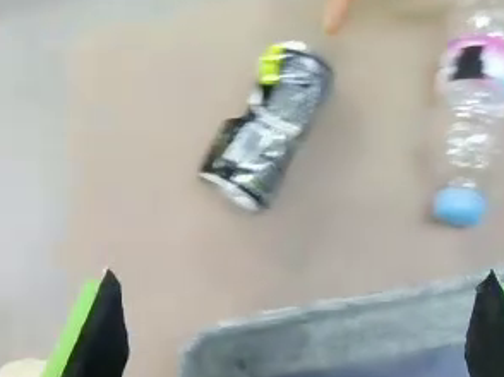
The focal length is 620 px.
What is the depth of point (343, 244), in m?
0.41
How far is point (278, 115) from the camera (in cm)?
40.9
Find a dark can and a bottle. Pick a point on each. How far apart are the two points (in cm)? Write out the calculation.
Dark can: at (268, 127), depth ≈ 40.5 cm
Bottle: at (477, 101), depth ≈ 37.9 cm
Gap across the image ≈ 13.3 cm
Depth gap = 40.5 − 37.9 = 2.6 cm
Total distance = √(gap across the image² + depth gap²) = √(13.3² + 2.6²) = 13.6 cm
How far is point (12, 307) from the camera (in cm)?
134.8
